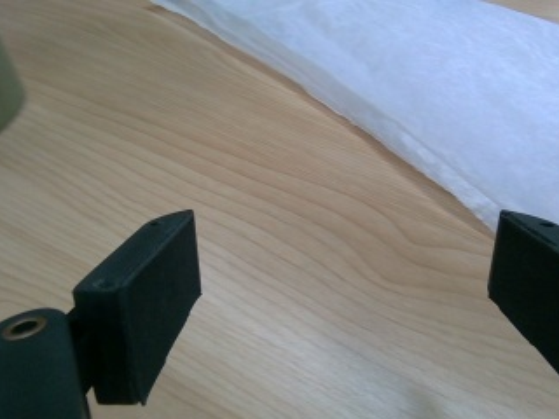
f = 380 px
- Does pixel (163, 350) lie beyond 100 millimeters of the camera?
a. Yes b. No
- b
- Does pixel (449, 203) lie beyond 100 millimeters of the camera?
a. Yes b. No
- a
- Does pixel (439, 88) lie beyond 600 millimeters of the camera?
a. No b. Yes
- a
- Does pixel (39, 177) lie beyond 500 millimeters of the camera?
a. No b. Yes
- a
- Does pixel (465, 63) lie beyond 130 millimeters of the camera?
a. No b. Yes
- b
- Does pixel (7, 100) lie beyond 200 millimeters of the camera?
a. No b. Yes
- b
